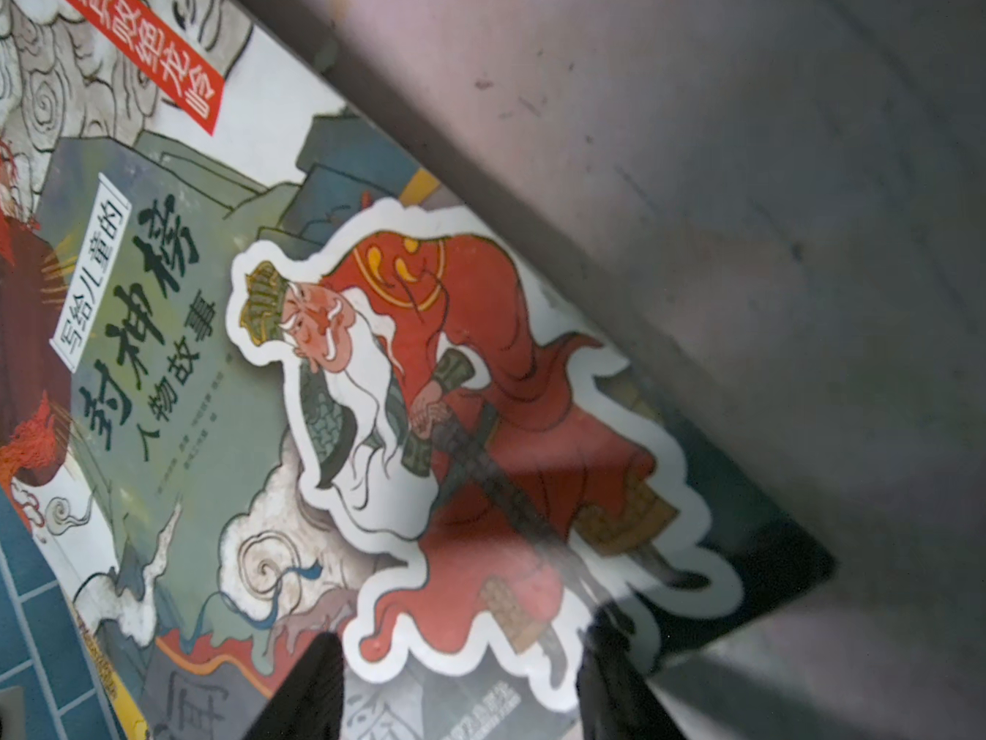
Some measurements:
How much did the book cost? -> Can't tell from the photo.
Need depth of the top book at (x=271, y=369) from the camera. Answer in a sentence. -> Along the camera's viewing axis, the top book at (x=271, y=369) is 114 mm out.
how much to nudge the hand left or right for the top book at (x=271, y=369)
Answer in a sentence. -> The lateral shift required before the jaws line up with the top book at (x=271, y=369) is 40 mm left.
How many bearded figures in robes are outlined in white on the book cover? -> There is one such figure.
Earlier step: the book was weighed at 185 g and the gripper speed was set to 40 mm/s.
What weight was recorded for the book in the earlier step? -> 185 g
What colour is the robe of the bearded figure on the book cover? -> The robe is red.
